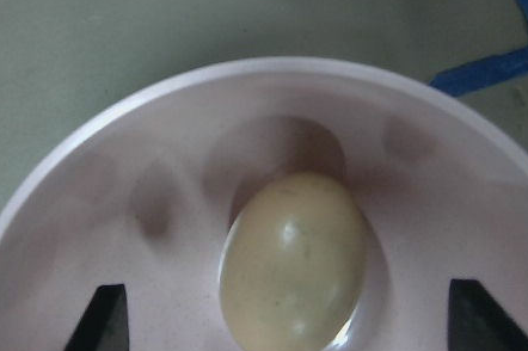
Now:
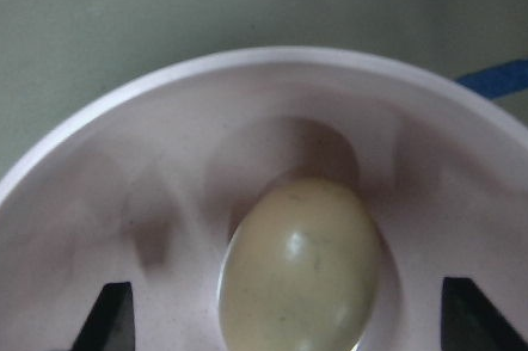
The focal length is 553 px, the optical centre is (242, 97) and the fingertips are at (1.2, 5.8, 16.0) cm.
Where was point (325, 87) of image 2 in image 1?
[313, 87]
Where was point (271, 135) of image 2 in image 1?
[265, 132]
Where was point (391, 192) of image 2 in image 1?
[376, 182]
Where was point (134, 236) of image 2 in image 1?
[140, 230]
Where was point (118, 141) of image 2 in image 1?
[124, 144]
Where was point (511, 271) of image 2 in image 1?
[486, 250]
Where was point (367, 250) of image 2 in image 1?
[354, 236]
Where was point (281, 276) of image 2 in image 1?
[274, 265]
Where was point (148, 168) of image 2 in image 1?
[152, 167]
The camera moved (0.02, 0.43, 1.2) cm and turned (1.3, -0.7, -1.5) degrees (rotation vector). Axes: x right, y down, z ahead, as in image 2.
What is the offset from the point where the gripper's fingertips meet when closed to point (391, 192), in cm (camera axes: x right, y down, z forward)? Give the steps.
Match in image 1: (376, 182)
Lens distortion: small
Without the rotation = (376, 182) rotated by (-1.3, 0.7, 1.5) degrees = (381, 199)
Shift in x = 381 - 391 = -10 px
Pixels from centre = 381 - 242 = 139 px
Depth = (focal length * move right - pixels from centre * move ahead) / shift = (553 * 0.02 - 139 * 1.2) / (-10) = (11.06 - 166.8) / (-10) = -155.74 / (-10) = 15.6 cm
Right of the camera = (x - centre x) * depth / focal length = (391 - 242) * 15.6 / 553 = 4.2 cm
Down from the camera = (y - centre y) * depth / focal length = (192 - 97) * 15.6 / 553 = 2.7 cm
Offset = (right, down, depth) - fingertips = (4.2, 2.7, 15.6) - (1.2, 5.8, 16.0) = (3.0, -3.1, -0.4) cm
If I closed now, would that point be between the fingertips? no
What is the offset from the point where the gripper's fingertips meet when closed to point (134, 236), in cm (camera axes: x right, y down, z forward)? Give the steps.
Match in image 1: (140, 230)
Lens distortion: small
Without the rotation = (140, 230) rotated by (-1.3, 0.7, 1.5) degrees = (143, 240)
Shift in x = 143 - 134 = 9 px, too small to triangulate
Depth ~ 16.8 cm
Right of the camera = (x - centre x) * depth / focal length = (134 - 242) * 16.8 / 553 = -3.3 cm
Down from the camera = (y - centre y) * depth / focal length = (236 - 97) * 16.8 / 553 = 4.2 cm
Offset = (right, down, depth) - fingertips = (-3.3, 4.2, 16.8) - (1.2, 5.8, 16.0) = (-4.5, -1.6, 0.8) cm
If I closed now, would that point be between the fingertips? maybe
